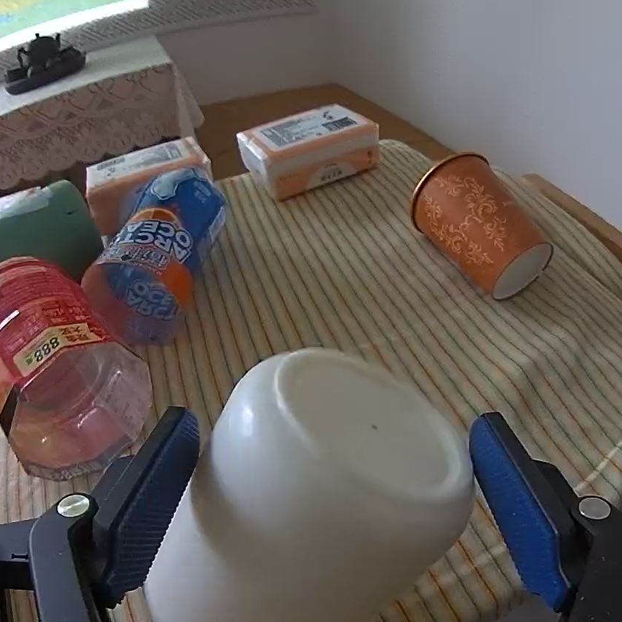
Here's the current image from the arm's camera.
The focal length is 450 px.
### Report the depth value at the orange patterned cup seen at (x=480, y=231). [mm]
268

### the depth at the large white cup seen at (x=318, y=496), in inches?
3.4

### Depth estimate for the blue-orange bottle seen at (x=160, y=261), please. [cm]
24.1

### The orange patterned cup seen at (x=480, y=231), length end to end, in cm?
10.1

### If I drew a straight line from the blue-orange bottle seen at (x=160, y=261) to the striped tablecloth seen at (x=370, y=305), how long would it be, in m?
0.134

